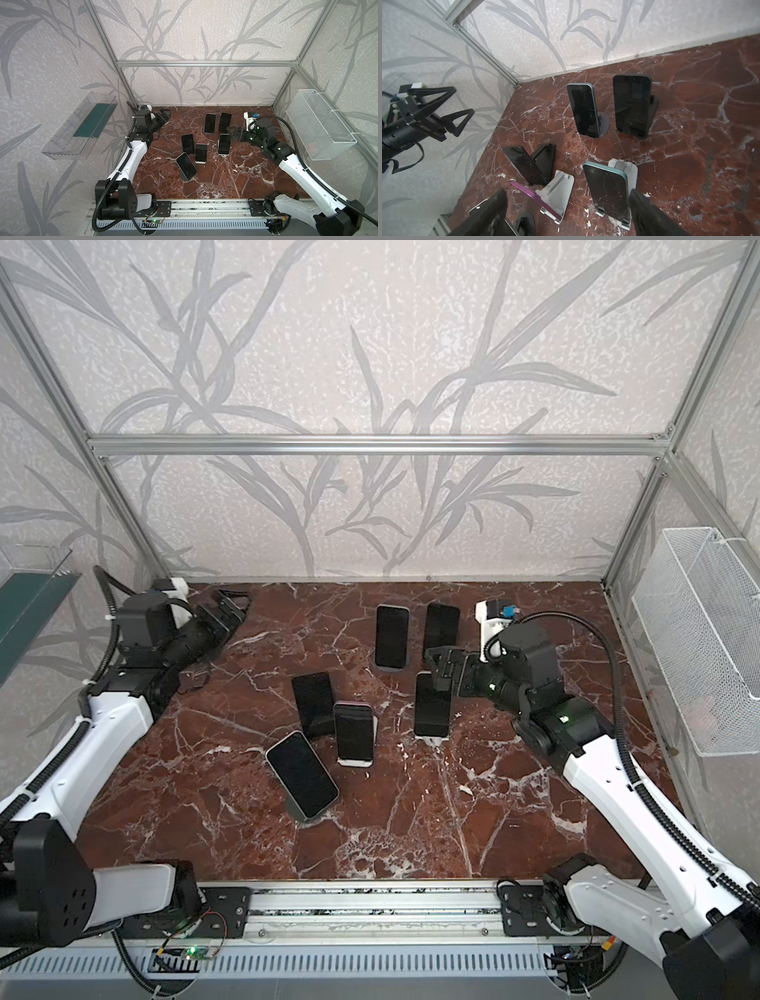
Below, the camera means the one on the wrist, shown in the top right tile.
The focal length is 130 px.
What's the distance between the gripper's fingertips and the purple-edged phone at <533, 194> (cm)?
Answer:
17.9
